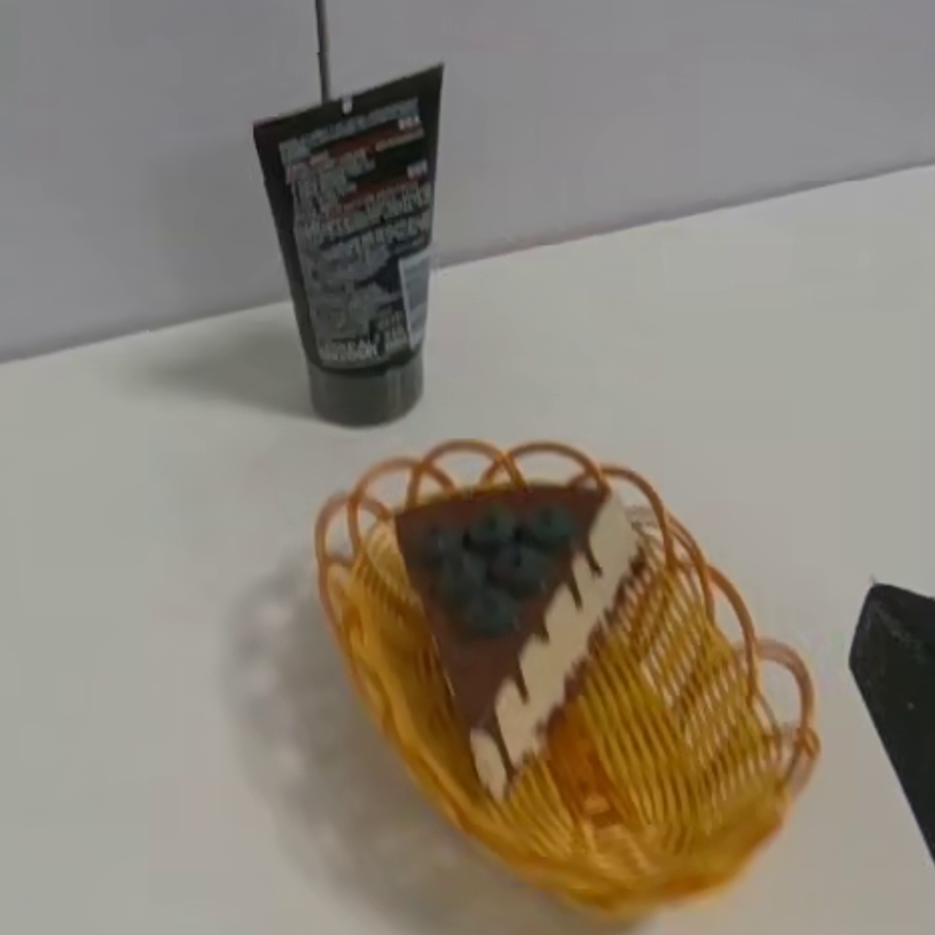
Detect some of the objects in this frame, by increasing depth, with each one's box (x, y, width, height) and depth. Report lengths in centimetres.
- chocolate cake slice: [394, 485, 247, 313]; 36.9 cm
- yellow wicker basket: [316, 440, 502, 477]; 38.1 cm
- black tube: [253, 66, 189, 360]; 47.2 cm

